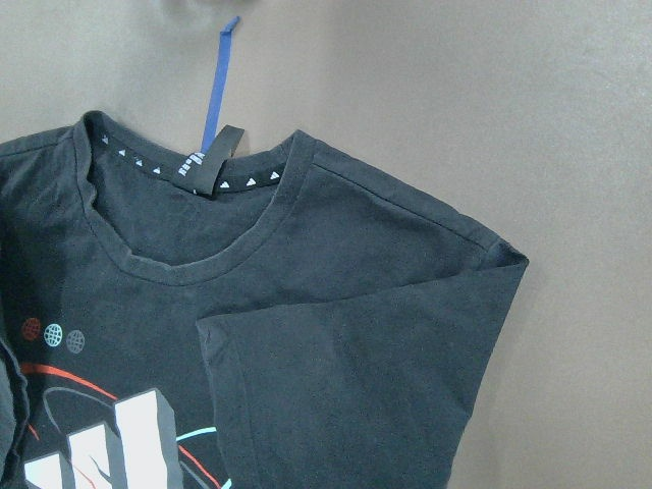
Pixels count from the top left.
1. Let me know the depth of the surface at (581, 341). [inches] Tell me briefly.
The camera is 10.3 inches from the surface at (581, 341).
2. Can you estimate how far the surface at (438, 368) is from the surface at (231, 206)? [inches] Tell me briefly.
Roughly 6.9 inches.
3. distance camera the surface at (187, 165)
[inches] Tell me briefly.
Approximately 13.5 inches.
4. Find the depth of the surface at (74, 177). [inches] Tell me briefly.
The camera is 14.9 inches from the surface at (74, 177).
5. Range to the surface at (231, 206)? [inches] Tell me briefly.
Its depth is about 13.1 inches.
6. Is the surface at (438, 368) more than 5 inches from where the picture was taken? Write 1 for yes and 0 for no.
1
